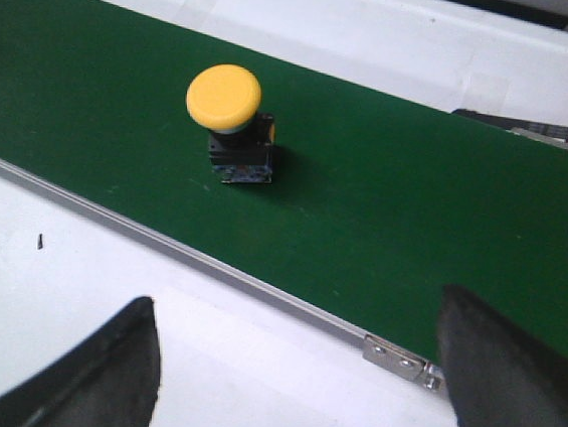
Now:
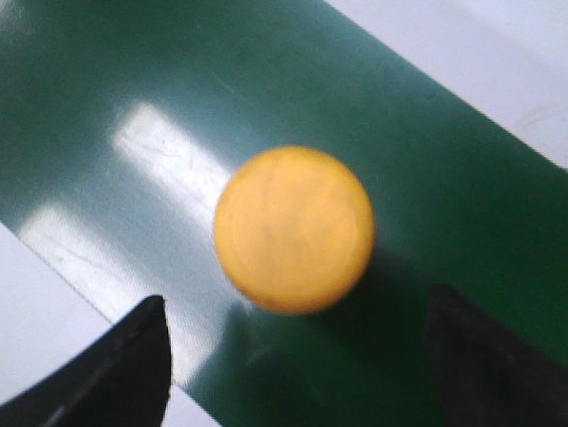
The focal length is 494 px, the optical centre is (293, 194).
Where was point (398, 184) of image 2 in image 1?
[343, 135]
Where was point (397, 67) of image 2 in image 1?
[326, 77]
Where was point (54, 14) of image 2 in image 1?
[120, 95]
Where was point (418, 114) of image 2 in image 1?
[344, 97]
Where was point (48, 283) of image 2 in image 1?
[126, 284]
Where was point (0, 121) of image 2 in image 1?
[97, 157]
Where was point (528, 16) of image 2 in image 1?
[405, 55]
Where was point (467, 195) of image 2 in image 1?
[383, 131]
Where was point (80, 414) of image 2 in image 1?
on the gripper
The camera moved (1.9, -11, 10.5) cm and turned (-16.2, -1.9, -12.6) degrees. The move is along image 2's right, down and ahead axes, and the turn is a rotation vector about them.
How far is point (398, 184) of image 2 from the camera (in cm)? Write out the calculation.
Same point in image 1: (343, 135)
Lens distortion: small
Without the rotation = (343, 135) rotated by (16.2, 1.9, 12.6) degrees = (393, 1)
Parallax in y = 1 - 184 = -183 px
Pixels from centre = 1 - 194 = -193 px
Depth = (focal length · move down - pixels from centre · move ahead) / parallax = (494 · (-11) - (-193) · 10.5) / (-183) = (-5434 - (-2026.5)) / (-183) = -3407.5 / (-183) = 18.6 cm
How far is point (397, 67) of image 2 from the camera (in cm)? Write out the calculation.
Same point in image 1: (326, 77)
Lens distortion: small
Without the rotation = (326, 77) rotated by (16.2, 1.9, 12.6) degrees = (392, -72)
Parallax in y = -72 - 67 = -139 px
Pixels from centre = -72 - 194 = -266 px
Depth = (focal length · move down - pixels from centre · move ahead) / parallax = (494 · (-11) - (-266) · 10.5) / (-139) = (-5434 - (-2793)) / (-139) = -2641 / (-139) = 19.0 cm
